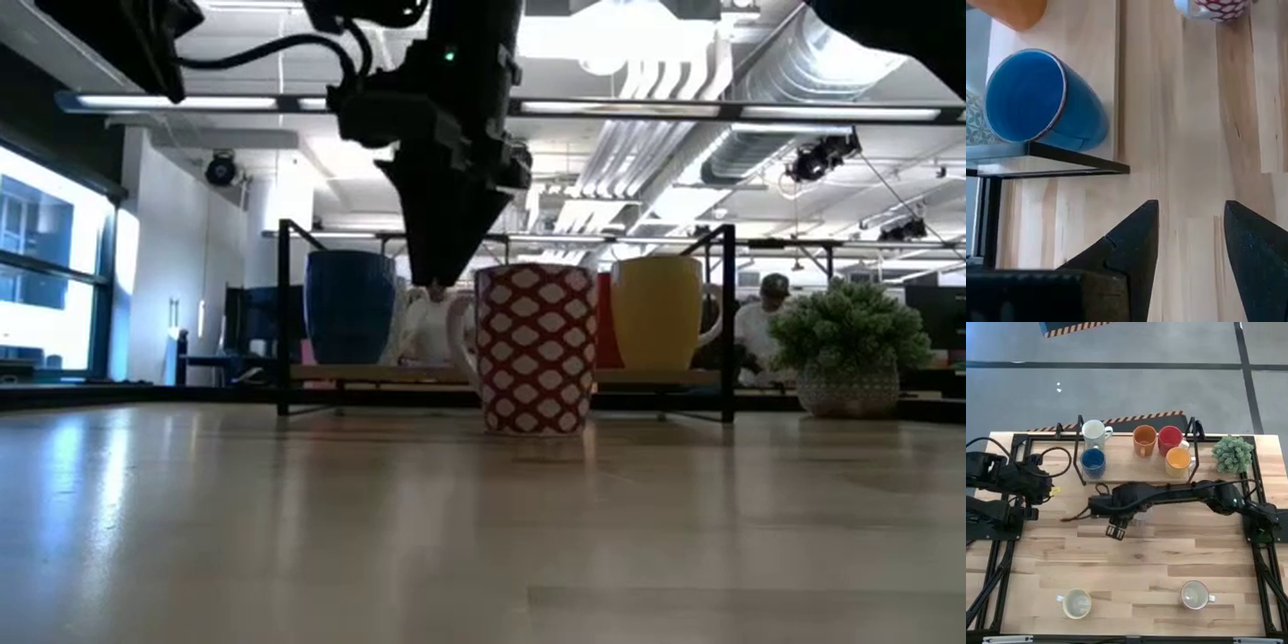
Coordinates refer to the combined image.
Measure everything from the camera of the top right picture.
Does the TCP fall short of the black-framed rack at x=1034, y=156 after 4.7 cm along its heading? Yes.
Fingertips: closer than 19 cm to the blue mug at x=1037, y=100? No.
For the black-framed rack at x=1034, y=156, what's the left/right correction for the gripper? Left 10.4 cm.
